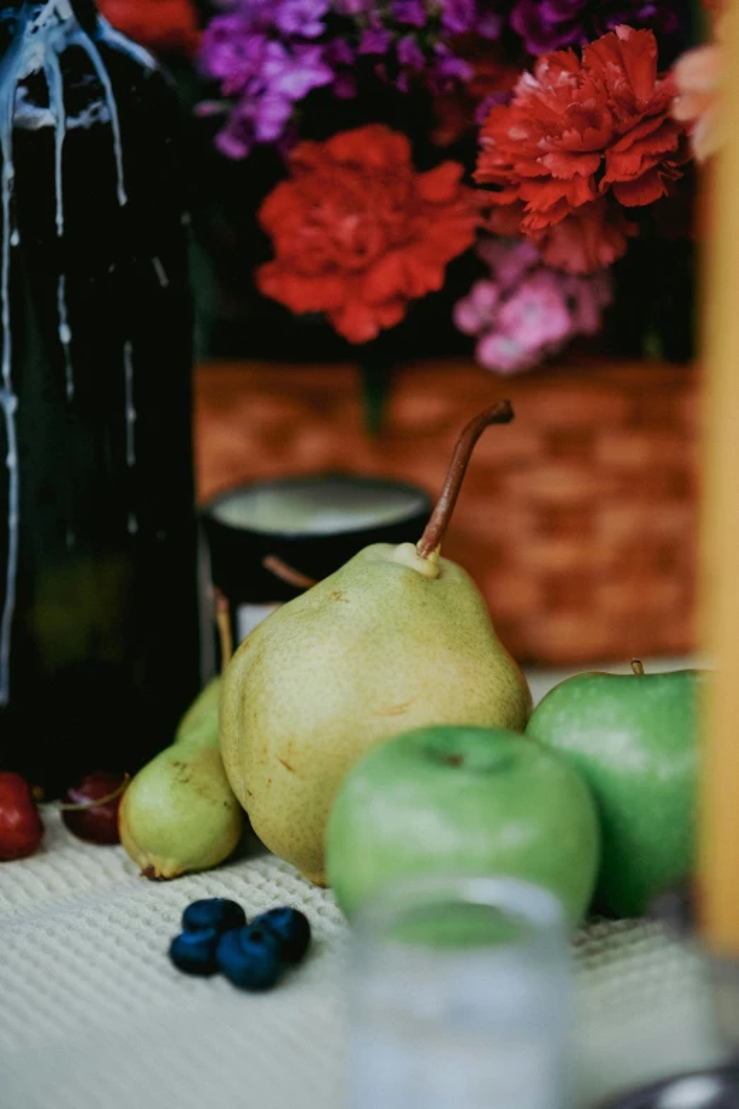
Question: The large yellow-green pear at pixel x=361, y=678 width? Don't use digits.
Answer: Eight centimetres

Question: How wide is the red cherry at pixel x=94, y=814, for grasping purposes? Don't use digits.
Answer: Two centimetres

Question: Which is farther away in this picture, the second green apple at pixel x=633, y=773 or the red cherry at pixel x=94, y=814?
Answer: The red cherry

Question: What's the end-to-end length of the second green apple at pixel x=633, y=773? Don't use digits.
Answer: Seven centimetres

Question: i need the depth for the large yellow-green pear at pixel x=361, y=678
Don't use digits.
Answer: Fifty-four centimetres

